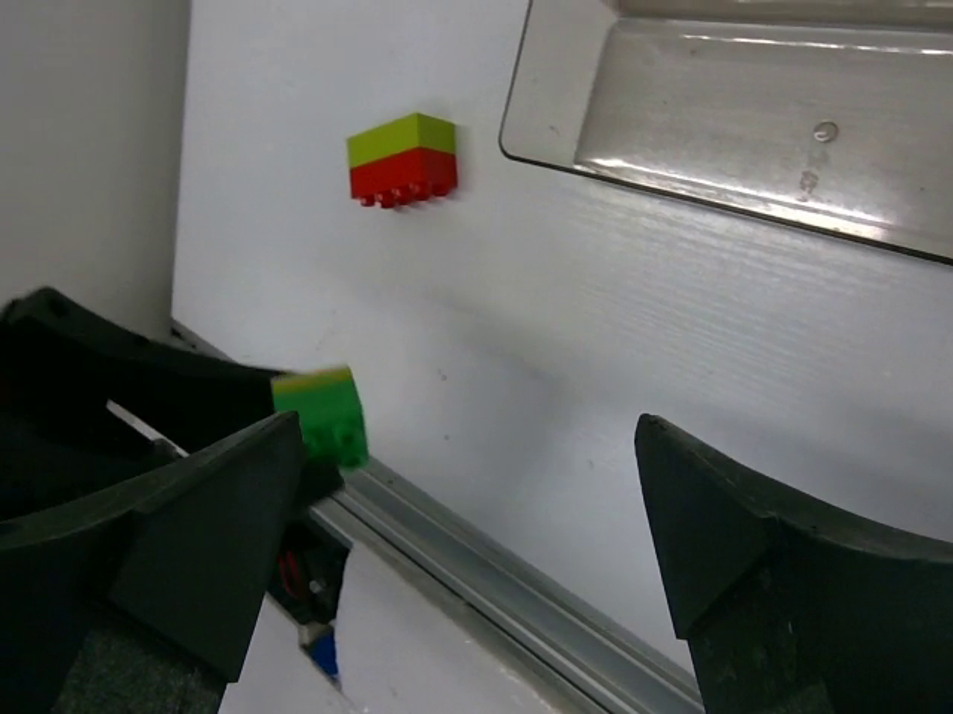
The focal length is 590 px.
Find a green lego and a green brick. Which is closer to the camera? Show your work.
Green lego: pixel (325, 400), depth ≈ 22.5 cm
Green brick: pixel (419, 130), depth ≈ 32.8 cm
Comparison: 22.5 < 32.8
Closer to the camera: green lego
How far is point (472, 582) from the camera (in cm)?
37.6
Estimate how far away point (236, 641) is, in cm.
11.3
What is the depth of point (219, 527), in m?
0.11
